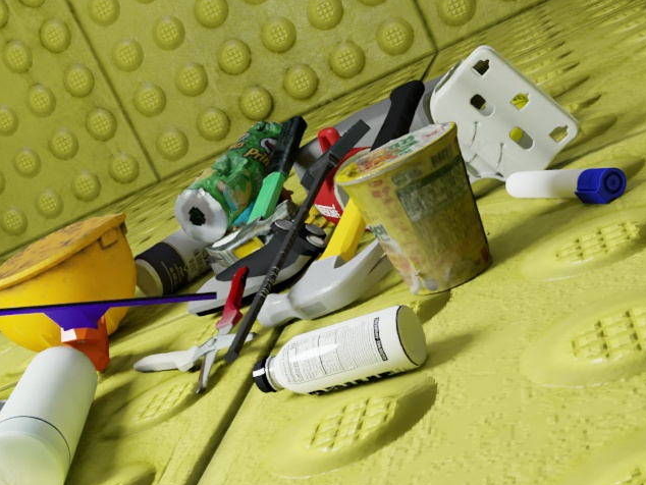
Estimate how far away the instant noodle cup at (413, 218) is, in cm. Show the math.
Edges: (391, 140), (453, 287)
Actual span across the line of sight ≈ 12.1 cm
Span in the image = sqrt((453 - 391)^2 + (287 - 140)^2) = 160 px
Focal length ≈ 930 px
Distance = focal length * actual span / span in the image = 930 * 12.1 / 160 = 70.3 cm
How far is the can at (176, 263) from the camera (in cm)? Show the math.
Edges: (137, 288), (206, 246)
Actual span across the line of sight ≈ 10.3 cm
Span in the image = sqrt((206 - 137)^2 + (288 - 246)^2) = 81 px
Distance = focal length * actual span / span in the image = 930 * 10.3 / 81 = 118.3 cm
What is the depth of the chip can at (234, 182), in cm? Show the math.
Edges: (178, 223), (281, 125)
Actual span across the line of sight ≈ 18.0 cm
Span in the image = sqrt((281 - 178)^2 + (223 - 125)^2) = 142 px
Distance = focal length * actual span / span in the image = 930 * 18.0 / 142 = 117.9 cm
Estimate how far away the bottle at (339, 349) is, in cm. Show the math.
Edges: (253, 379), (424, 332)
Actual span across the line of sight ≈ 11.4 cm
Span in the image = sqrt((424 - 253)^2 + (379 - 332)^2) = 177 px
Distance = focal length * actual span / span in the image = 930 * 11.4 / 177 = 59.9 cm
